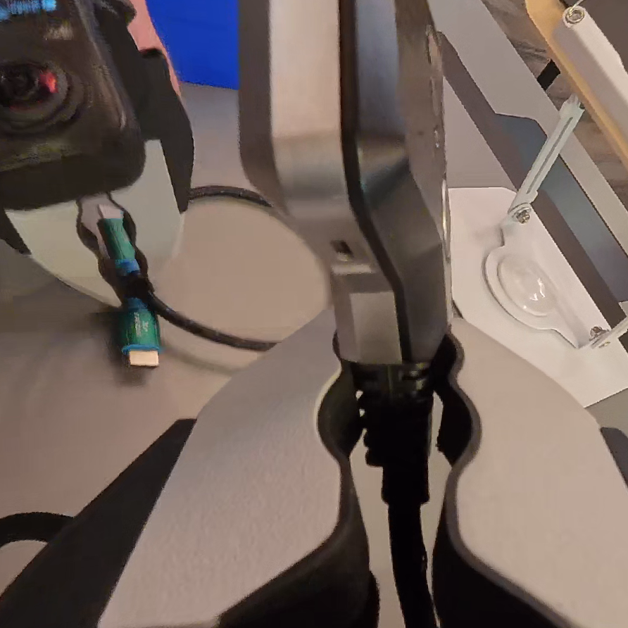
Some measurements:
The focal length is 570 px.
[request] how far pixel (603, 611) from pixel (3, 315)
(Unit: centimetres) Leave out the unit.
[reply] 30.7
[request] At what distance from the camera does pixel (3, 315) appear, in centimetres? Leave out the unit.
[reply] 30.5
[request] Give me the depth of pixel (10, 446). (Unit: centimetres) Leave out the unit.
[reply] 27.0
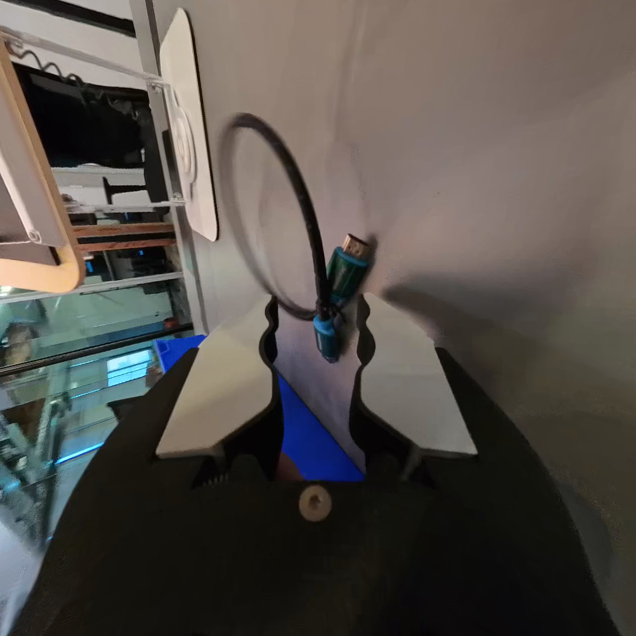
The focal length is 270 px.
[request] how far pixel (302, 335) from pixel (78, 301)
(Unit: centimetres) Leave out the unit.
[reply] 639.0
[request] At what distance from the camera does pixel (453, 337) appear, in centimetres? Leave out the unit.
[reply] 11.5
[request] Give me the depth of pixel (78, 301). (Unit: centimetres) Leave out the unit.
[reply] 488.2
